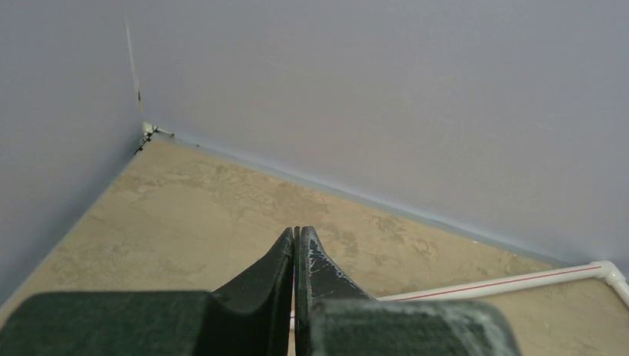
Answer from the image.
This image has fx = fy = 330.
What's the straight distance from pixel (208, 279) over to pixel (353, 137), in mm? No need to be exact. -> 336 millimetres
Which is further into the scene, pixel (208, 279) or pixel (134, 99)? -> Probably pixel (134, 99).
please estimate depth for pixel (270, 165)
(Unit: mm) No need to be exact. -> It's about 676 millimetres away.
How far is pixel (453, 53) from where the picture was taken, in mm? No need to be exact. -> Roughly 455 millimetres.
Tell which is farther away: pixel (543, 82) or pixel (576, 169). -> The more distant is pixel (576, 169).
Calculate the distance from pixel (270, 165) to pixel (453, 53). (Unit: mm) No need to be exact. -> 387 millimetres or so.
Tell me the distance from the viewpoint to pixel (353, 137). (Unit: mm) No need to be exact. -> It's 595 millimetres away.
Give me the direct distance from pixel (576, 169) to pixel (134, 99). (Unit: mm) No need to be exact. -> They're about 794 millimetres apart.
